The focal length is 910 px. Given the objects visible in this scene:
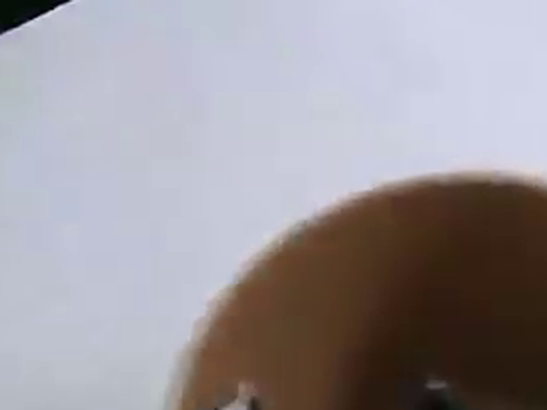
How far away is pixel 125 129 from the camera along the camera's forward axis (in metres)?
0.31

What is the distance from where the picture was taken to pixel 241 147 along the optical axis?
11.91 inches

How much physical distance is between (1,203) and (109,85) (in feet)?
0.18

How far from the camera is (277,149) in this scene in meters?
0.30

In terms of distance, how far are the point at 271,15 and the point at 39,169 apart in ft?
0.31

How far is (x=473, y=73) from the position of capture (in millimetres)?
304

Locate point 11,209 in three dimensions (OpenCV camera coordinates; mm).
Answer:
(-86, 1, 302)

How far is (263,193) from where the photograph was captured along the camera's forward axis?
0.30 metres

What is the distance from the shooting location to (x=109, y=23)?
12.68 inches

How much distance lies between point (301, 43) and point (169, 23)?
0.05 metres

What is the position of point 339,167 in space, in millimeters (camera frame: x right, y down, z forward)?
(22, -12, 297)

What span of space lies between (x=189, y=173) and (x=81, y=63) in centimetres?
5.7

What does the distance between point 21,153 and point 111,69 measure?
0.137 ft

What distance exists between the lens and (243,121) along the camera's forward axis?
0.31m

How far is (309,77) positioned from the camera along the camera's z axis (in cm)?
30.9

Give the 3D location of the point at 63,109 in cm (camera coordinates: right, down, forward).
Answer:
(-7.1, -3.2, 31.2)

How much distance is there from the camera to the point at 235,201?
29.6cm
